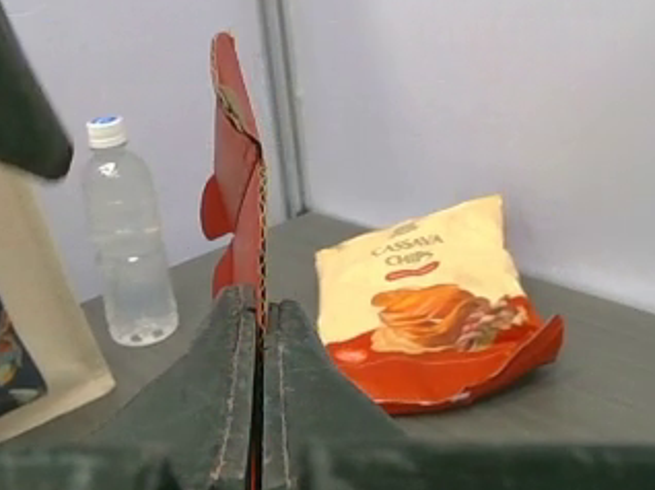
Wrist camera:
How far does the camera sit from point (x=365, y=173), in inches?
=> roughly 38.0 inches
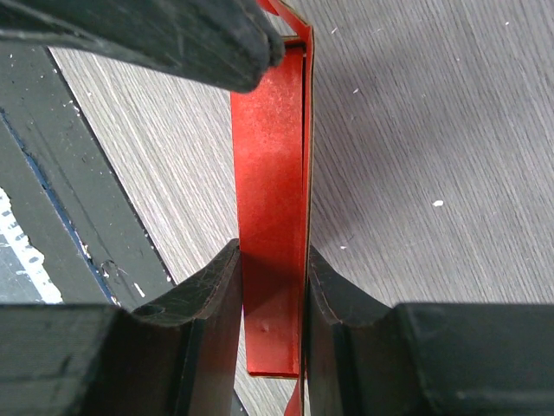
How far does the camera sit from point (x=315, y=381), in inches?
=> roughly 3.2 inches
